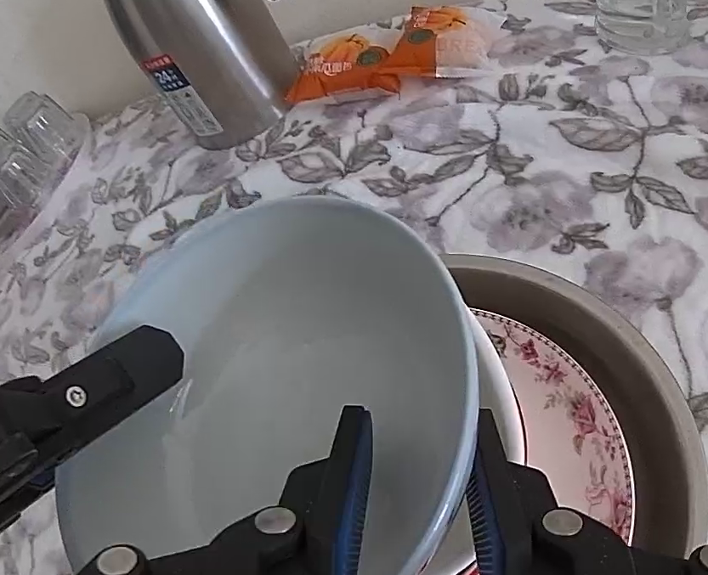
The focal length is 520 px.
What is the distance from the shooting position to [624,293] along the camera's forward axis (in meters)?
0.259

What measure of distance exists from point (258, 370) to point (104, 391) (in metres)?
0.049

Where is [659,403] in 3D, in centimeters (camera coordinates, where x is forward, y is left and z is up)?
(17.1, -11.6, -4.5)

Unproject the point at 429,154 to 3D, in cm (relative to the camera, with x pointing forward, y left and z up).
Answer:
(36.5, -5.3, 9.6)

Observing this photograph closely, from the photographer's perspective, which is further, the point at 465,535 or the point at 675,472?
the point at 675,472

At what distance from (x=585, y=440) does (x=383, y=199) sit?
0.225m

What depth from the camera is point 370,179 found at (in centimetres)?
37.2

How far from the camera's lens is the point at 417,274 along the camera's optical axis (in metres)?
0.118

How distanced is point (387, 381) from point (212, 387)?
0.060m

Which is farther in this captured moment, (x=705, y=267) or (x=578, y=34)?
(x=578, y=34)

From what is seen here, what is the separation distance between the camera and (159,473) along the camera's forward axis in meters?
0.141

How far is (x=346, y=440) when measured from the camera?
0.319 feet

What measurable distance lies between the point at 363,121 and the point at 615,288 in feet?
0.817

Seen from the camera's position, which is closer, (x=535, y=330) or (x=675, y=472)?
(x=675, y=472)

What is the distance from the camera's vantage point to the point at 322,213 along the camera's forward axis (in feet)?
0.436

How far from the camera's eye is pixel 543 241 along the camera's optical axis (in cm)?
29.7

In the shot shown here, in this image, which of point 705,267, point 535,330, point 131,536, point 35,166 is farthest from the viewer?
point 35,166

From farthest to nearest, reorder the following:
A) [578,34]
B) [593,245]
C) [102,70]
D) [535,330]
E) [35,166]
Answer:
[102,70] > [35,166] > [578,34] > [593,245] > [535,330]

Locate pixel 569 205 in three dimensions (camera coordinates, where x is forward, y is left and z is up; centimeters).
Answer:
(30.2, -13.3, 5.2)

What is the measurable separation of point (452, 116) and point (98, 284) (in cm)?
33.4

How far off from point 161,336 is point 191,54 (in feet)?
1.127

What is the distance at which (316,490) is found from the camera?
0.284 ft

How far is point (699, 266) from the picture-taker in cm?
24.7
